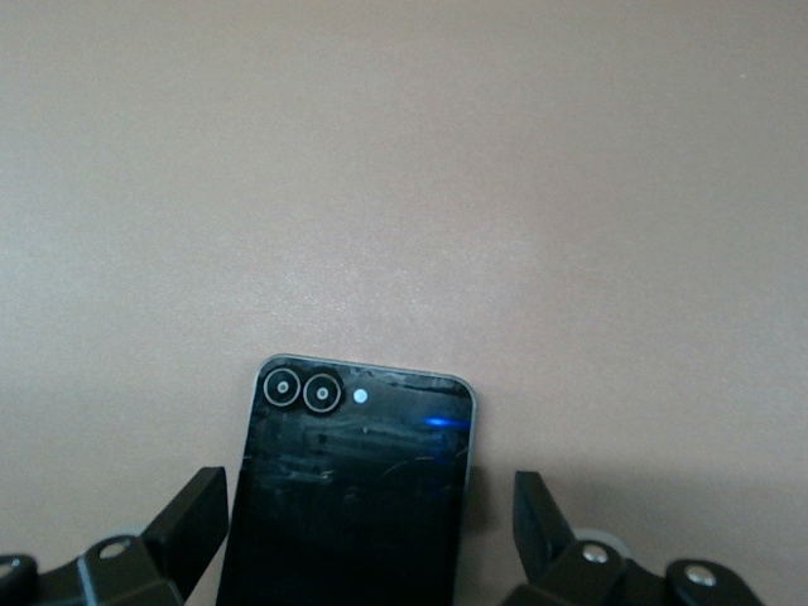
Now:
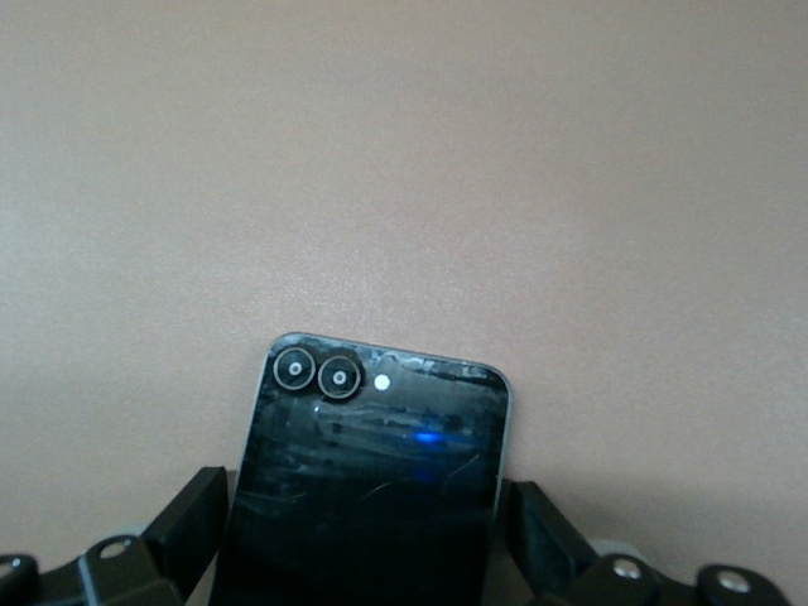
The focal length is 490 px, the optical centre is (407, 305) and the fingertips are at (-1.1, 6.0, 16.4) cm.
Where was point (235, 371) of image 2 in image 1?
[230, 389]
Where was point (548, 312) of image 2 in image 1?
[509, 323]
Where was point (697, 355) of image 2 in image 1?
[647, 356]
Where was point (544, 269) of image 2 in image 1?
[505, 284]
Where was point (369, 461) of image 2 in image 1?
[352, 466]
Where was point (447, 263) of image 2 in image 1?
[417, 282]
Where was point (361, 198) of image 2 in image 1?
[337, 225]
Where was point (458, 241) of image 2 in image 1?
[427, 262]
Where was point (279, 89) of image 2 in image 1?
[257, 125]
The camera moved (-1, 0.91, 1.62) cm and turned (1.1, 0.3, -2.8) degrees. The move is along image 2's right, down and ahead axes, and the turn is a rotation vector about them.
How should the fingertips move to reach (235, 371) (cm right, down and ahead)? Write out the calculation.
Match in image 1: (230, 389)
Lens distortion: small
With the camera's turn undone = (230, 389) rotated by (-1.1, -0.3, 2.8) degrees = (222, 390)
Parallax in y = 390 - 371 = 19 px
Pixels from centre = 390 - 305 = 85 px
Depth = (focal length * move down - pixels from centre * move ahead) / parallax = (490 * 0.91 - 85 * 1.62) / 19 = (445.9 - 137.7) / 19 = 308.2 / 19 = 16.2 cm
Right of the camera = (x - centre x) * depth / focal length = (235 - 407) * 16.2 / 490 = -5.7 cm
Down from the camera = (y - centre y) * depth / focal length = (371 - 305) * 16.2 / 490 = 2.2 cm
Offset = (right, down, depth) - fingertips = (-5.7, 2.2, 16.2) - (-1.1, 6.0, 16.4) = (-4.6, -3.8, -0.2) cm
Would the fingertips close on that exact spot? no
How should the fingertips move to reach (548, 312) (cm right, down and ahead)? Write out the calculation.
Match in image 1: (509, 323)
Lens distortion: small
With the camera's turn undone = (509, 323) rotated by (-1.1, -0.3, 2.8) degrees = (505, 337)
Parallax in x = 505 - 548 = -43 px
Pixels from centre = 505 - 407 = 98 px
Depth = (focal length * move right - pixels from centre * move ahead) / parallax = (490 * (-1) - 98 * 1.62) / (-43) = (-490 - 158.76) / (-43) = -648.76 / (-43) = 15.1 cm
Right of the camera = (x - centre x) * depth / focal length = (548 - 407) * 15.1 / 490 = 4.3 cm
Down from the camera = (y - centre y) * depth / focal length = (312 - 305) * 15.1 / 490 = 0.2 cm
Offset = (right, down, depth) - fingertips = (4.3, 0.2, 15.1) - (-1.1, 6.0, 16.4) = (5.4, -5.8, -1.3) cm
Would the fingertips close on that exact spot? no
